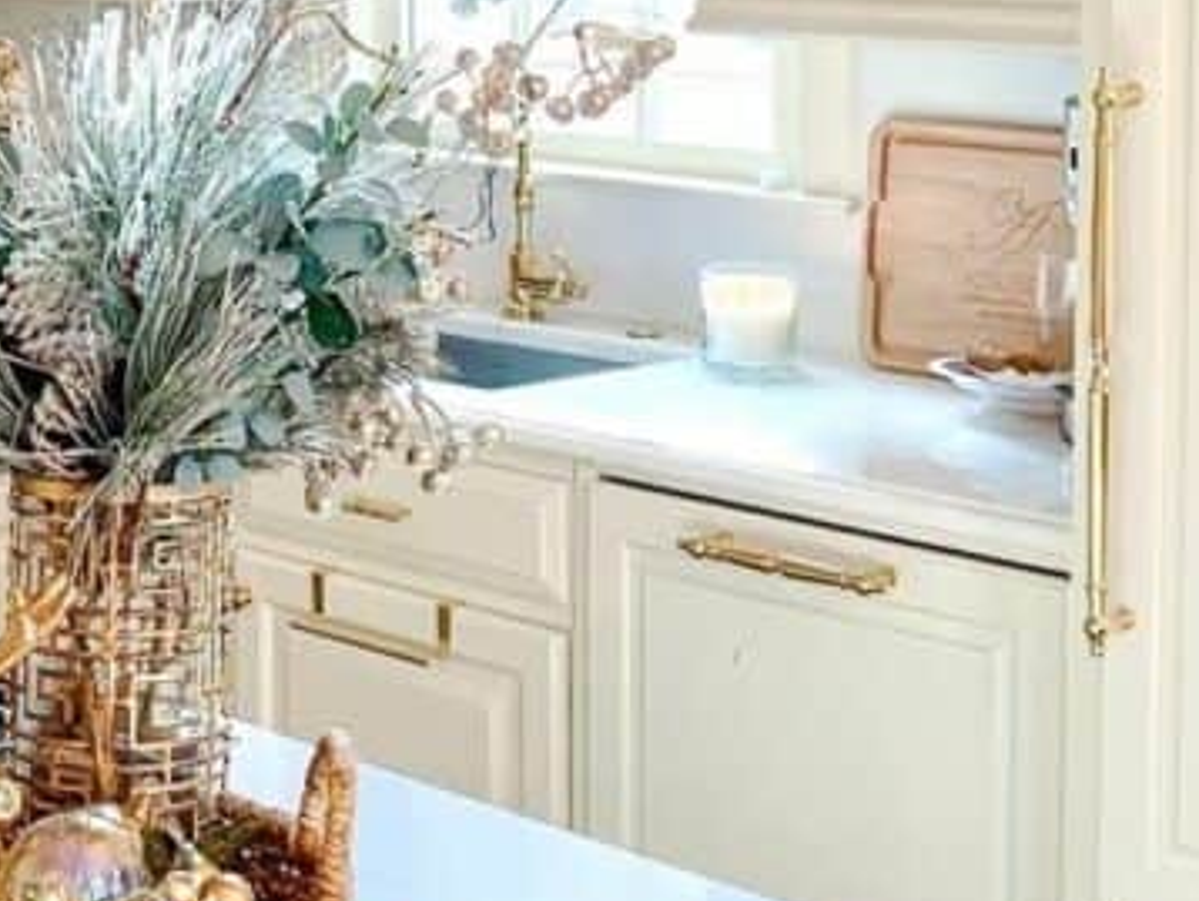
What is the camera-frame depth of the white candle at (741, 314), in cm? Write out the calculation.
Edges: (746, 268), (746, 373)
Physical size parallel to the image plane ≈ 12.0 cm
Size in pixels = 373 − 268 = 105 px
Focal length ≈ 2840 px
Distance = focal length × physical size / size in pixels = 2840 × 12.0 / 105 = 324.6 cm
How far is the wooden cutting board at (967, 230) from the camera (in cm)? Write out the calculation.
Edges: (967, 120), (967, 365)
Physical size parallel to the image plane ≈ 27.6 cm
Size in pixels = 365 − 120 = 245 px
Distance = focal length × physical size / size in pixels = 2840 × 27.6 / 245 = 319.9 cm
